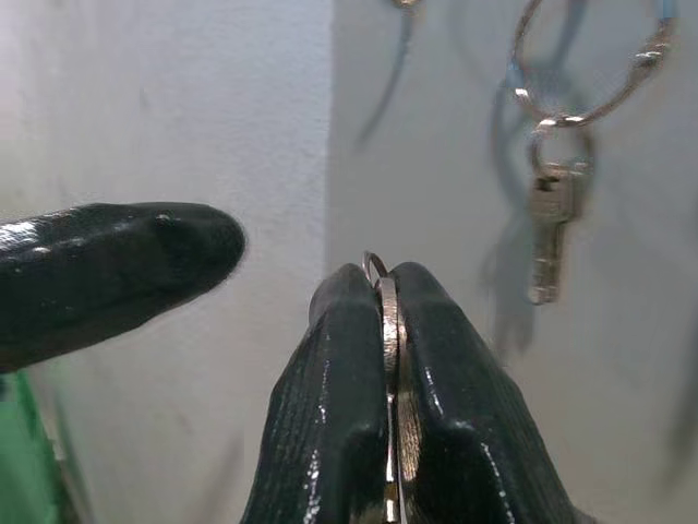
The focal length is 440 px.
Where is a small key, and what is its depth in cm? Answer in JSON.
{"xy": [551, 195], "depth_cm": 12.5}
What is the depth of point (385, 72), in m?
0.169
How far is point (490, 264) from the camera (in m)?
0.146
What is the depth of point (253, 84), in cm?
24.5
